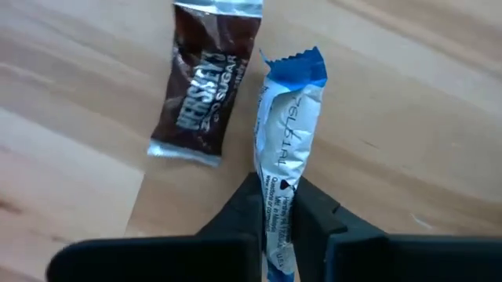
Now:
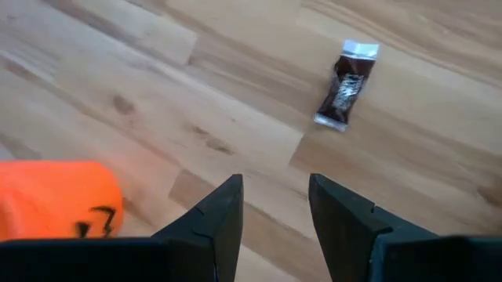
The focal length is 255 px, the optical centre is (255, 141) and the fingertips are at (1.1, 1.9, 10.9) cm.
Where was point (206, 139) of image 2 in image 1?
out of view
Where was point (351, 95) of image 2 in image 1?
[213, 102]
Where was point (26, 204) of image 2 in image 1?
out of view
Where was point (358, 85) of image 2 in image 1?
[227, 79]
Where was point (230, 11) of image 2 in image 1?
out of view
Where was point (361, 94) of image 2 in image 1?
[241, 96]
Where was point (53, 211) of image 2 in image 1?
out of view
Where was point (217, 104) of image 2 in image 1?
out of view
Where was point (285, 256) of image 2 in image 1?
out of view
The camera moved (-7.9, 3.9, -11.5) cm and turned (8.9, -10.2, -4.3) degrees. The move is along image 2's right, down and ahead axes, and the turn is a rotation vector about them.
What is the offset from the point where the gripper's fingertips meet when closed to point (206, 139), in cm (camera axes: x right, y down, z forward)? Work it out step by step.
In image 1: out of view, so can't triangulate
Depth by eye ≈ 27.0 cm
Right of the camera = (x - centre x) × depth / focal length = (206 - 255) × 27.0 / 255 = -5.2 cm
Down from the camera = (y - centre y) × depth / focal length = (139 - 141) × 27.0 / 255 = -0.2 cm
From the fingertips = (right, down, depth) - fingertips = (-5.2, -0.2, 27.0) - (1.1, 1.9, 10.9) = (-6.3, -2.1, 16.1) cm
Between the fingers? no
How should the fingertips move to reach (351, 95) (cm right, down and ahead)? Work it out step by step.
In image 1: (213, 102)
Lens distortion: small
Without the rotation = (213, 102) rotated by (-8.9, 10.2, 4.3) degrees = (261, 141)
Disparity in x = 261 - 351 = -90 px
Pixels from centre = 261 - 255 = 6 px
Depth = (focal length × move right - pixels from centre × move ahead) / disparity = (255 × (-7.9) - 6 × (-11.5)) / (-90) = (-2014.5 - (-69)) / (-90) = -1945.5 / (-90) = 21.6 cm
Right of the camera = (x - centre x) × depth / focal length = (351 - 255) × 21.6 / 255 = 8.1 cm
Down from the camera = (y - centre y) × depth / focal length = (95 - 141) × 21.6 / 255 = -3.9 cm
From the fingertips = (right, down, depth) - fingertips = (8.1, -3.9, 21.6) - (1.1, 1.9, 10.9) = (7.0, -5.8, 10.7) cm
Between the fingers? no
